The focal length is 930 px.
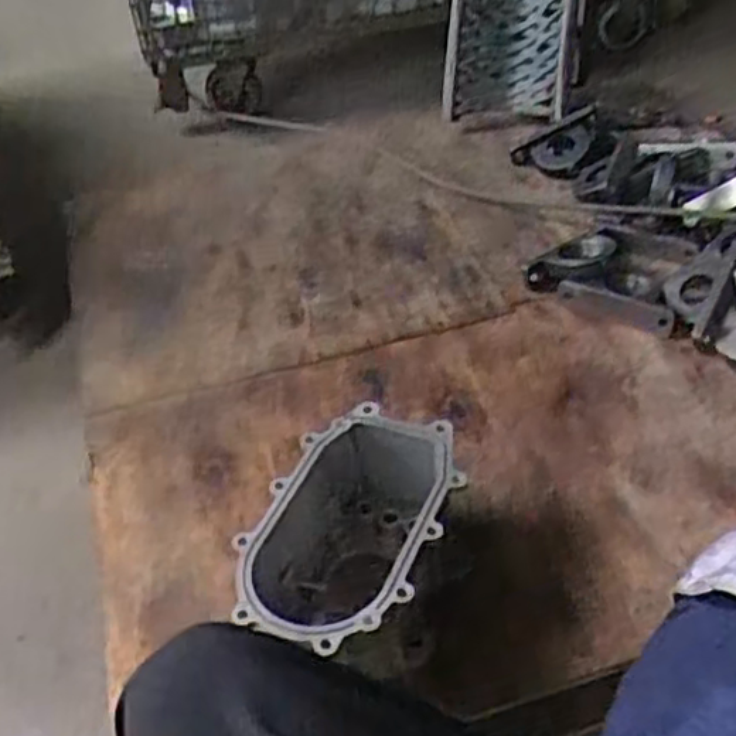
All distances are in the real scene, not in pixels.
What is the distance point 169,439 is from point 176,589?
20.3 cm

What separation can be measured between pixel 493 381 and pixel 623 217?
0.326 m

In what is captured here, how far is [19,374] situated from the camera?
1.447 meters

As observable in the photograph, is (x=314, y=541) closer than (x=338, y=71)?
Yes

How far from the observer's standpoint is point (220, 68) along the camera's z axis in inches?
69.06

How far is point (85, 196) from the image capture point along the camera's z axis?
59.02 inches

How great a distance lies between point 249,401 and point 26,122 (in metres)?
0.872

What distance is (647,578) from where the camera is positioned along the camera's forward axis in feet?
3.040

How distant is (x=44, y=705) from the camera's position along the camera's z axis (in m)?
1.003

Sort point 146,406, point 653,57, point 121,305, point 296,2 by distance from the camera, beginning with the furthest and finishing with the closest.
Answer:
1. point 653,57
2. point 296,2
3. point 121,305
4. point 146,406

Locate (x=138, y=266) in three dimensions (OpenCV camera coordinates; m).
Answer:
(-0.347, -0.153, 1.410)

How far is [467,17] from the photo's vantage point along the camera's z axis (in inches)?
57.22

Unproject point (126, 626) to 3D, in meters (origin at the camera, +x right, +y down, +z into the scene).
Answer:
(-0.245, 0.262, 0.953)

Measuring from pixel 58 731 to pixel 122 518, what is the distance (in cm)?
22.4

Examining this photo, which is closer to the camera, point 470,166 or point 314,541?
point 314,541

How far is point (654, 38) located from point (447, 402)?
42.97 inches

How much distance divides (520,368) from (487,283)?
0.541 ft

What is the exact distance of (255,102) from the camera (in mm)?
1743

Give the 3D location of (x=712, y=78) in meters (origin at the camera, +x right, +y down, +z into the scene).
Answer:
(0.616, -0.518, 1.657)

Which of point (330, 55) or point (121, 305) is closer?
point (121, 305)

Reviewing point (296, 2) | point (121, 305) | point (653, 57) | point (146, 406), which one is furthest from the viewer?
point (653, 57)

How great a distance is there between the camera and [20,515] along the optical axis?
1216 mm

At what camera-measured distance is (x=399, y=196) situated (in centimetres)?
143.1
